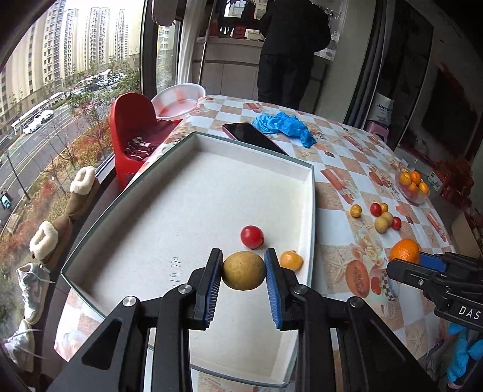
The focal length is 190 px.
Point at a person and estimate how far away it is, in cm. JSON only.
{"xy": [290, 51], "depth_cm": 87.1}
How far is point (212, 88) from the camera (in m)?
1.37
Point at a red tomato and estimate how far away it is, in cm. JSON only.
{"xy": [252, 237], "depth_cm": 18.2}
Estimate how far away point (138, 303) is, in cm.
6.4
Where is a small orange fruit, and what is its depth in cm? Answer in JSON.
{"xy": [290, 260], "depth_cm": 17.4}
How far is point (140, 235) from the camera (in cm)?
18.1
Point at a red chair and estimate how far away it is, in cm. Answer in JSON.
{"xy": [133, 133], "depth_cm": 73.5}
